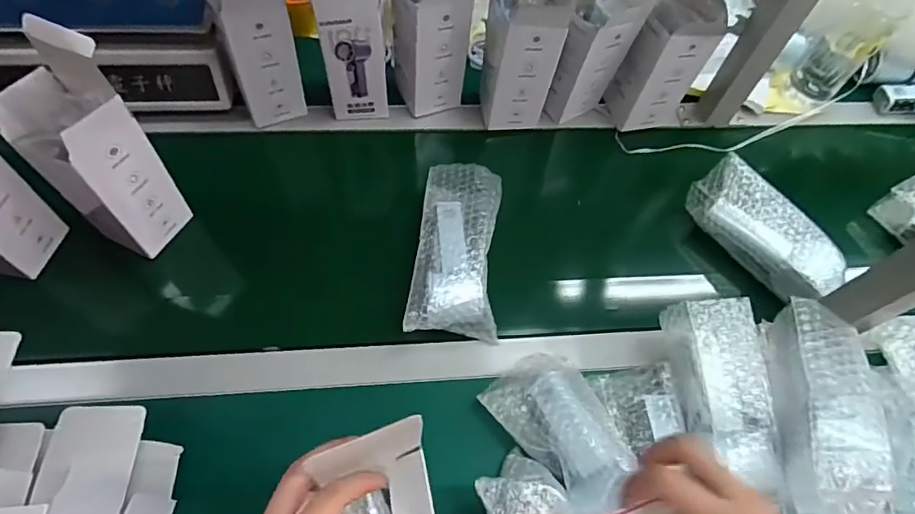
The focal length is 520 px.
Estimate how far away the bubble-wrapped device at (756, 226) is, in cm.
62.5
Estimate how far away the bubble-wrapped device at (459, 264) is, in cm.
58.0
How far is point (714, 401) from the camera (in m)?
0.47
